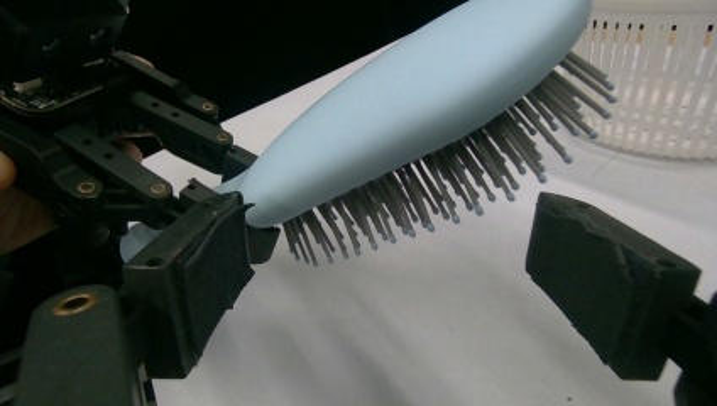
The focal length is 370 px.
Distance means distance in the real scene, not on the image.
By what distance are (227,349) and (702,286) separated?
0.23 meters

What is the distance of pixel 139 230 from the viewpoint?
0.15m

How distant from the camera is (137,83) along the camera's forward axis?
17.3 cm

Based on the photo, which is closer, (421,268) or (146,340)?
(146,340)

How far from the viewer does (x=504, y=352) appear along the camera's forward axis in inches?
6.21

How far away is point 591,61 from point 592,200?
3.45 inches

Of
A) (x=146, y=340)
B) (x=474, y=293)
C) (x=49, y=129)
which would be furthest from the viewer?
(x=474, y=293)

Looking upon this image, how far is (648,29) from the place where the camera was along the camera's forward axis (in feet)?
0.62

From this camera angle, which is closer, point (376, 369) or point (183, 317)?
point (183, 317)

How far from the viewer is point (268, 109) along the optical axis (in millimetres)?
470

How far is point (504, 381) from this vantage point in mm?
149

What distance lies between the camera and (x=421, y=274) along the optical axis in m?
0.20

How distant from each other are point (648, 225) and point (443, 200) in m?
0.15

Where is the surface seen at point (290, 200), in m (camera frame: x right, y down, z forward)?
(-0.020, -0.001, 0.108)

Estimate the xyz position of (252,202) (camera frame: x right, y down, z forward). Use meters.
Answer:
(-0.032, 0.000, 0.113)

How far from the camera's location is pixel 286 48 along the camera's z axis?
3.586ft

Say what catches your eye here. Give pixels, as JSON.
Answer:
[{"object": "bristles", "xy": [440, 180]}]

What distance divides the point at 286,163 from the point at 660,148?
0.771ft
